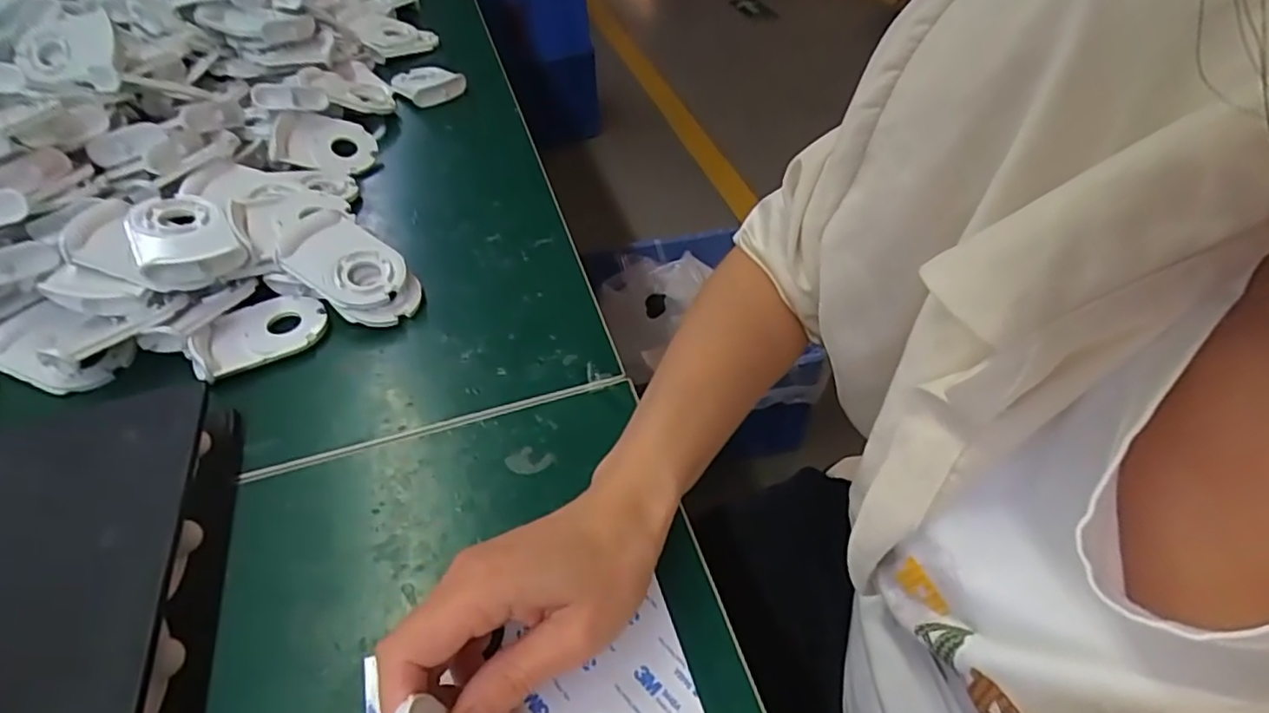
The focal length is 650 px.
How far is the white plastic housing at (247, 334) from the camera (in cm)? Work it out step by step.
Edges: (185, 358), (325, 310)
Actual span ≈ 9.8 cm
Span in pixels = √((325 − 185)² + (358 − 310)²) = 148 px
Distance from the camera = focal length × actual span / span in pixels = 650 × 9.8 / 148 = 43.0 cm
